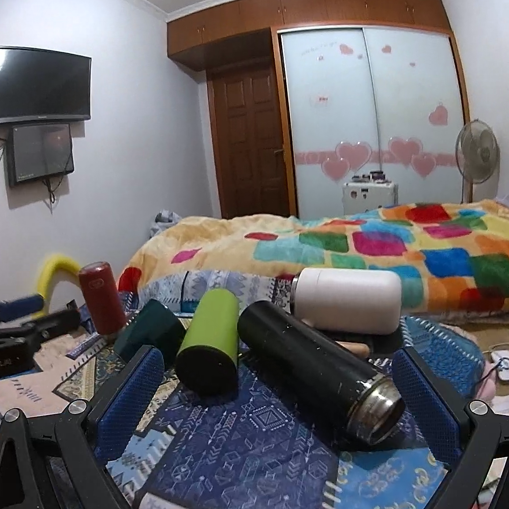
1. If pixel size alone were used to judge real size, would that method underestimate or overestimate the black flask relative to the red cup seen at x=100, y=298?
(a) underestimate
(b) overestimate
(b)
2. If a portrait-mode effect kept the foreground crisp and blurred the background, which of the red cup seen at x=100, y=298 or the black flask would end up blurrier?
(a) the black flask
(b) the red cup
(b)
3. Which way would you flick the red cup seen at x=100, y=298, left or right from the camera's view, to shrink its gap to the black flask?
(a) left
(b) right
(b)
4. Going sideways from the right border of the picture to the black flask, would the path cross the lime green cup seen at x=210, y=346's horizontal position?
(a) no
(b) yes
(a)
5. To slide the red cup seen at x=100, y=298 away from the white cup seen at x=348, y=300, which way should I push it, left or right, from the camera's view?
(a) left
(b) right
(a)
